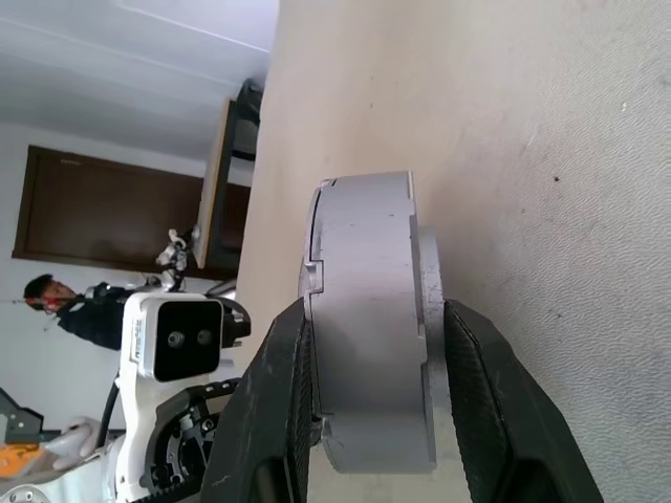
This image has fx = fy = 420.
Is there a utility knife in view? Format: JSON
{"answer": false}
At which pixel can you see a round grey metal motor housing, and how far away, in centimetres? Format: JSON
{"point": [367, 315], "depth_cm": 8.7}
